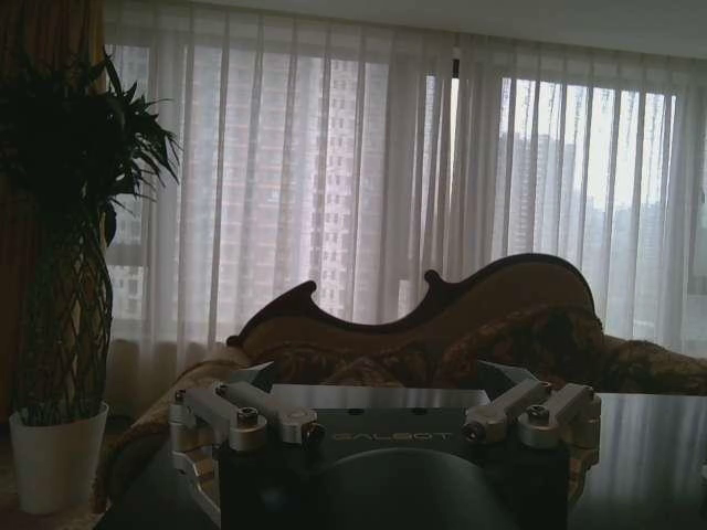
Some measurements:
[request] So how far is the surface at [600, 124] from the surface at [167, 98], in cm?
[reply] 255.1 centimeters
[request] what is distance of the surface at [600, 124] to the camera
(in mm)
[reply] 2655 millimeters
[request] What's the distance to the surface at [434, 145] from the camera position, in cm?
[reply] 254.2 centimeters
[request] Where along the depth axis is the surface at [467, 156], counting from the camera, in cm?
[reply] 258.3 centimeters
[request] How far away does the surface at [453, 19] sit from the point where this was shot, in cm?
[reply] 221.7 centimeters
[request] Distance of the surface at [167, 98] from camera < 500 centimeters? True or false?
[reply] true
